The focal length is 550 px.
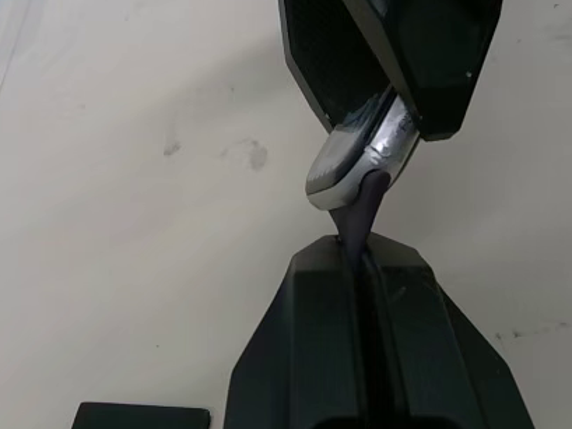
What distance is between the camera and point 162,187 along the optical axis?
0.252 meters

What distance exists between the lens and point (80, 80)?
360 millimetres

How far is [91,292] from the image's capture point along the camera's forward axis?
23.4 centimetres

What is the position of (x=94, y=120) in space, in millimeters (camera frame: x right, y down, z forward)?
(-111, -54, 319)

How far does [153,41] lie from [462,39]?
0.962 feet

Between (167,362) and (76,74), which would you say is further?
(76,74)

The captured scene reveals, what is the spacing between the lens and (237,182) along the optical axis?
230 mm

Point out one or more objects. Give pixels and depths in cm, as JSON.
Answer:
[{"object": "strap", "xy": [365, 207], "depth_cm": 8.6}]

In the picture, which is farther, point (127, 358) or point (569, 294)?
point (127, 358)

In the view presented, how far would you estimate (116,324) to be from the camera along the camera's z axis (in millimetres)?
216

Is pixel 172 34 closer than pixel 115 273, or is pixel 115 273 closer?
pixel 115 273

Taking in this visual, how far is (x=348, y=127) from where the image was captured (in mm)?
99

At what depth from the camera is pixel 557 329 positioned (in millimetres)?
139

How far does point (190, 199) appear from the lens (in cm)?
23.8

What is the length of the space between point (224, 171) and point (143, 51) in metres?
0.146

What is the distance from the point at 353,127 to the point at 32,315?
202mm

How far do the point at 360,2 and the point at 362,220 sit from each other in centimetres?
3.3

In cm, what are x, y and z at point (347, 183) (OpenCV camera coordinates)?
(1.0, -0.5, 8.8)
